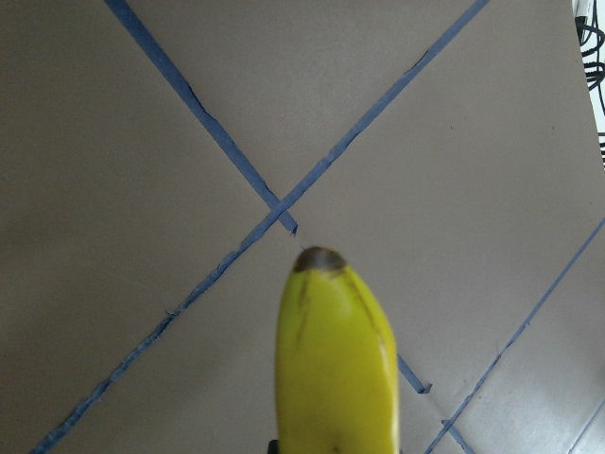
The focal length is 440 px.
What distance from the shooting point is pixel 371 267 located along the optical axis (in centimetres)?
41.4

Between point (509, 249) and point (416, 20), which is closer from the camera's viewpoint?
point (416, 20)

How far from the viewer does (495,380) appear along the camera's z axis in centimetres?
59.1

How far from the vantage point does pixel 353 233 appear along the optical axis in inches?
15.39

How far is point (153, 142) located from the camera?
282mm

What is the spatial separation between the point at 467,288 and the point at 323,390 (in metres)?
0.432

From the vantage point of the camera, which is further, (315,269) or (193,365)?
(193,365)

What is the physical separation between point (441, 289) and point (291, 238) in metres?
0.210

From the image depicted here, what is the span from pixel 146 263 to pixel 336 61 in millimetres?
204

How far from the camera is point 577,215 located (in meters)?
0.594

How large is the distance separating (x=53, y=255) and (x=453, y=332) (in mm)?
420

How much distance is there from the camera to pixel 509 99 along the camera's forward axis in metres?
0.459

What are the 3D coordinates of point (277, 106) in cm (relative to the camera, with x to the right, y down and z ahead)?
(-1.9, -9.0, 32.1)

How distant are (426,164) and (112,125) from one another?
278 millimetres

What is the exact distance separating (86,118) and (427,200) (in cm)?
30.6

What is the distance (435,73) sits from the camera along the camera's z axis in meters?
0.394

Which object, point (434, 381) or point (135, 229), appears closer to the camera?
point (135, 229)

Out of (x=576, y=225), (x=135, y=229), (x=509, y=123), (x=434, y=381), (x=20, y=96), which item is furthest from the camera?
(x=576, y=225)

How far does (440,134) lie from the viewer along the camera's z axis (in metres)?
0.418

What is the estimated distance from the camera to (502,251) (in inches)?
20.50

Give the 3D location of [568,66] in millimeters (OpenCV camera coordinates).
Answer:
(303, -186, 499)

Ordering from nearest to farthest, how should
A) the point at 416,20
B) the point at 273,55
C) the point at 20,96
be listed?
the point at 20,96
the point at 273,55
the point at 416,20

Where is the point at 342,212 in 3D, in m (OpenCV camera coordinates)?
(0.034, -0.015, 0.379)
